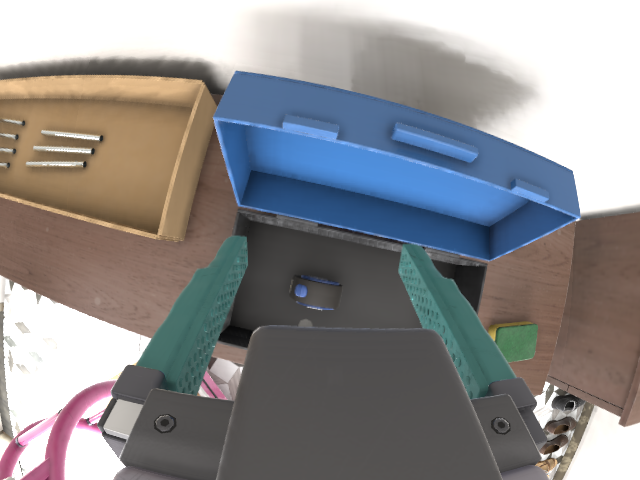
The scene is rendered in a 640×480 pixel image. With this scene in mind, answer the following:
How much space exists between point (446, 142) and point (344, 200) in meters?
0.188

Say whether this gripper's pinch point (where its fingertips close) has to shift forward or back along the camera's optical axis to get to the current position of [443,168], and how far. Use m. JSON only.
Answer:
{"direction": "forward", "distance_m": 0.063}

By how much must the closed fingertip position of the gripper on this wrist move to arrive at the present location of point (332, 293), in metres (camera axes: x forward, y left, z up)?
(0.248, -0.014, -0.062)

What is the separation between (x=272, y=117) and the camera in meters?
0.227

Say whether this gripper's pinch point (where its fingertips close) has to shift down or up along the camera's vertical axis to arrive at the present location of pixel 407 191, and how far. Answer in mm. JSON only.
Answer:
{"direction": "up", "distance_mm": 66}

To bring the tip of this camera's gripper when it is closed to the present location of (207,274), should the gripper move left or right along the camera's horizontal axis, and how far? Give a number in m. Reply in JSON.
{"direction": "left", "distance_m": 0.048}

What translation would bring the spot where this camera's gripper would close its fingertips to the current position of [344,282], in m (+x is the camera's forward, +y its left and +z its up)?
(0.311, -0.034, -0.056)

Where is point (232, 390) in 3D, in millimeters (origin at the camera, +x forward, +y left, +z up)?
(1234, 371, -637)

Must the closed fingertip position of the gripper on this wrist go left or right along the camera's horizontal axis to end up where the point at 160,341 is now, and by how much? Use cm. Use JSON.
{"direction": "left", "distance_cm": 5.0}

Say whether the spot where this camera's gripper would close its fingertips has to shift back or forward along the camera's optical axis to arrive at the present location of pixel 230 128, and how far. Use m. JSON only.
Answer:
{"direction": "forward", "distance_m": 0.095}

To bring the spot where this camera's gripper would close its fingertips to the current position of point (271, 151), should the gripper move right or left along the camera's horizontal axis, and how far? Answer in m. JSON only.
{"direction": "left", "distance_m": 0.056}

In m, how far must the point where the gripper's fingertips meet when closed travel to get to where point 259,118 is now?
0.123

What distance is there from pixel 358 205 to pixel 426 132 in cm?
18.1

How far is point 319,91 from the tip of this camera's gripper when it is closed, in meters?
0.145

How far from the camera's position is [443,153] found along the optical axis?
0.763 ft

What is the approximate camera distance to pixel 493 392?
0.236ft

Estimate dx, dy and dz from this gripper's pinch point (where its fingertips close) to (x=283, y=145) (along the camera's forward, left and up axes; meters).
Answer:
(0.164, 0.041, 0.108)

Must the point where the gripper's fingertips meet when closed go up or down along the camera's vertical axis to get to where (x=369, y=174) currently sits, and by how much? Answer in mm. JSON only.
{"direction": "up", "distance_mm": 81}

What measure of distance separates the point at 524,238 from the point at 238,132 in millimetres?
334

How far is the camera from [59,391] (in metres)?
1.166
